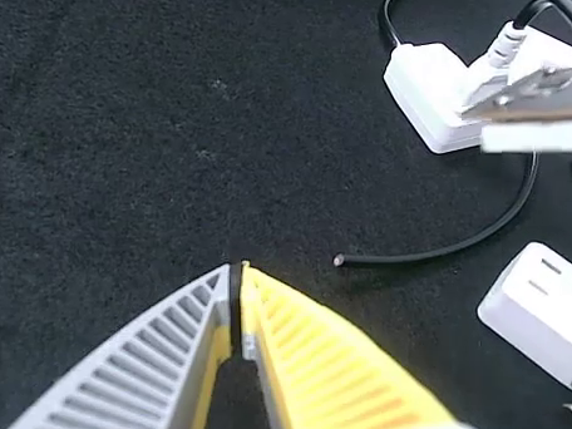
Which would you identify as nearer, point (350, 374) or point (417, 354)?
point (350, 374)

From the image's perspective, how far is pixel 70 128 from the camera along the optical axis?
7.65 inches

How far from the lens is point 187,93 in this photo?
22.0 centimetres

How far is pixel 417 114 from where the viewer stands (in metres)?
0.239

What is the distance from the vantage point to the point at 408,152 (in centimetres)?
23.3

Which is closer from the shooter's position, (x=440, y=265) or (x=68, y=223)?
(x=68, y=223)

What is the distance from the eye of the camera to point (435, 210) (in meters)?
0.218

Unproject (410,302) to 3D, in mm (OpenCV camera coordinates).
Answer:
(41, 29, 191)

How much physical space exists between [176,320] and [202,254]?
0.067m

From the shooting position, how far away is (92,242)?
0.171 meters

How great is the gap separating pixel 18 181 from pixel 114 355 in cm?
9.9

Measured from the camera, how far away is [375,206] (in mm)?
211

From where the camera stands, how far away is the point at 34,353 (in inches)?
5.87

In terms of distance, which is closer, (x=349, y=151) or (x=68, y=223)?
(x=68, y=223)

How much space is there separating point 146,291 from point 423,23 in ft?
0.697

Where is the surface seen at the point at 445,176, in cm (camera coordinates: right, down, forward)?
(6.4, -1.6, 23.1)

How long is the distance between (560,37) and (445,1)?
0.072m

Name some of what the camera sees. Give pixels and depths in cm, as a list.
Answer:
- white outlet [438, 93]: 22.9 cm
